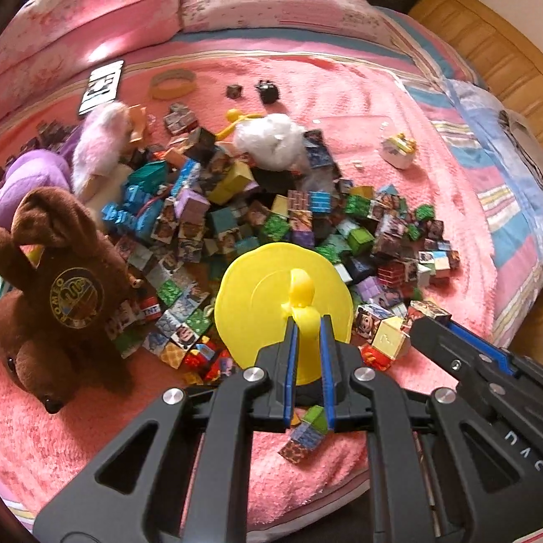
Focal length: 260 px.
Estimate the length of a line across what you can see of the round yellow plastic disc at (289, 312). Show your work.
Real span ≈ 7.5 cm
Edges: (218, 292), (350, 330)
Span in the image = √((350 − 218)² + (330 − 292)²) = 137 px
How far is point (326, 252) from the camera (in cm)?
24.8
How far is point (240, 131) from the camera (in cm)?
23.9
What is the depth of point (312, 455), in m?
0.20
